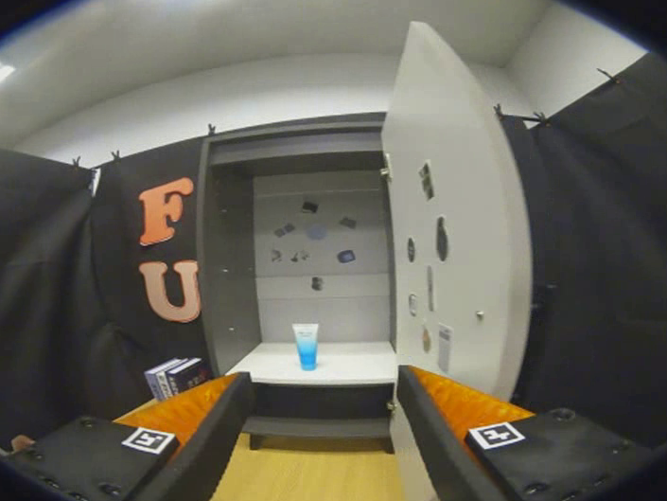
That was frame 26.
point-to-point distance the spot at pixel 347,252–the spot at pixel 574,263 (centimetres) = 74.7
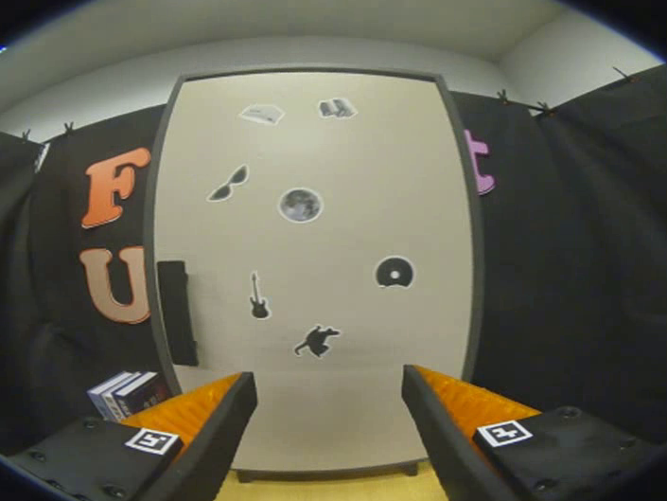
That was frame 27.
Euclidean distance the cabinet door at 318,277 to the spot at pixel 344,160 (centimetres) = 15.3
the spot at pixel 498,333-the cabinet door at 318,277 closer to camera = cabinet door at 318,277
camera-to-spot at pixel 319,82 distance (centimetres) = 34.3
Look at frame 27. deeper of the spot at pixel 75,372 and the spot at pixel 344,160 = spot at pixel 75,372
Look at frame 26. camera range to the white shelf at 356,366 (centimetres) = 68.4
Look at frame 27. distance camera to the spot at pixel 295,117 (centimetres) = 33.8
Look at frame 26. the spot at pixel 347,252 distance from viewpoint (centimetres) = 88.8
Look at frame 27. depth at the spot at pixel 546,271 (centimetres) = 80.1
